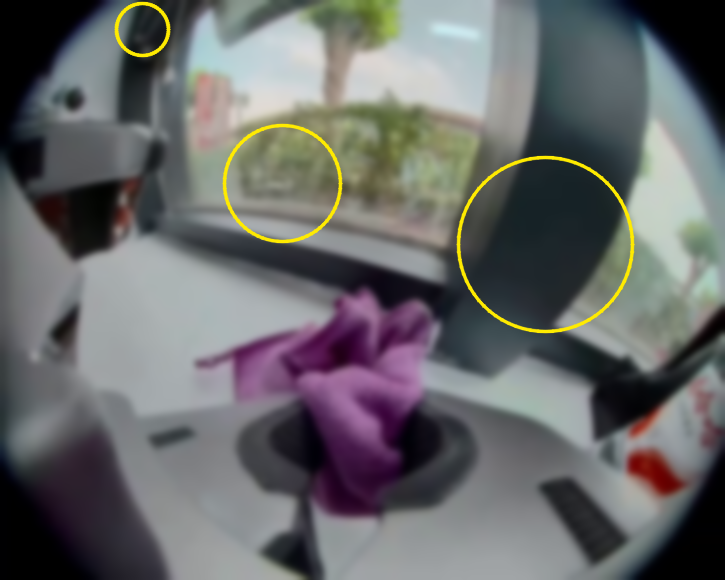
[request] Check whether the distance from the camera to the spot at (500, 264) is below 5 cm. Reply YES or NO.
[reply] NO
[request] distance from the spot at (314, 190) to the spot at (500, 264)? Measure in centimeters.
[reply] About 24.9 cm
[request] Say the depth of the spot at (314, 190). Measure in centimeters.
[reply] About 22.6 cm
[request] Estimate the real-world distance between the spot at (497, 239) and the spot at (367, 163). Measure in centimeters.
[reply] About 18.6 cm
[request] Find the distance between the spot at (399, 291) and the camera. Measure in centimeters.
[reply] About 16.4 cm
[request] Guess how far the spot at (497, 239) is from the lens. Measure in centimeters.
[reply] About 7.1 cm
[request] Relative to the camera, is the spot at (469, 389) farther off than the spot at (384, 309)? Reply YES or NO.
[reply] NO
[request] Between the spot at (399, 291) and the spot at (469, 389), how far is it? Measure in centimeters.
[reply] About 10.8 cm
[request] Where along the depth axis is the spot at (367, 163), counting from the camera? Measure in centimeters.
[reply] About 18.3 cm
